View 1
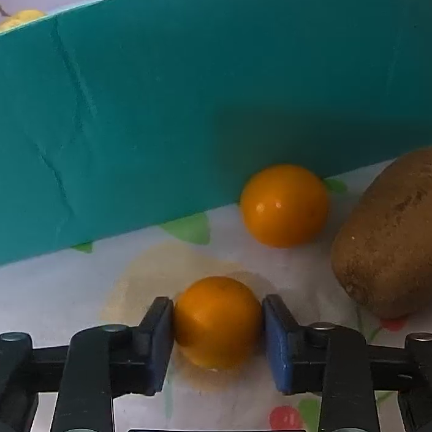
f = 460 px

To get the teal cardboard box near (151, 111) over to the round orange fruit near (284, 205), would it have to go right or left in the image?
Right
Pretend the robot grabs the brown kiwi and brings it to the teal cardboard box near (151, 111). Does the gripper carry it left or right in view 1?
Left
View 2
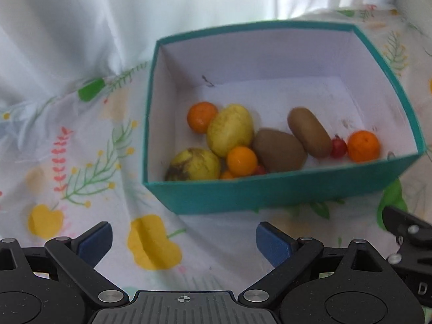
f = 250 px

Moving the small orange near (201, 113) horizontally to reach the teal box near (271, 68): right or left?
Right
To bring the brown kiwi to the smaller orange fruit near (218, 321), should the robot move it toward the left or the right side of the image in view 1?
Left
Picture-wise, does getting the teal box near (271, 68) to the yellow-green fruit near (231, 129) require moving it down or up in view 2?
Down
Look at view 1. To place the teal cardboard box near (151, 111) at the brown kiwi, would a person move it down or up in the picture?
Down
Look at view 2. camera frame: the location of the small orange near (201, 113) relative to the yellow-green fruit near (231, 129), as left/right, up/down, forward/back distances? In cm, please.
Left: 3.0 cm, up: 2.8 cm, forward: 4.5 cm
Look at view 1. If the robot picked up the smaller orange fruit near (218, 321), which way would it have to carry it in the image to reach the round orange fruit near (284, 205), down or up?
Up
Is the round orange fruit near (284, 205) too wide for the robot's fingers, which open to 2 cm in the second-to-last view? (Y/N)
Y
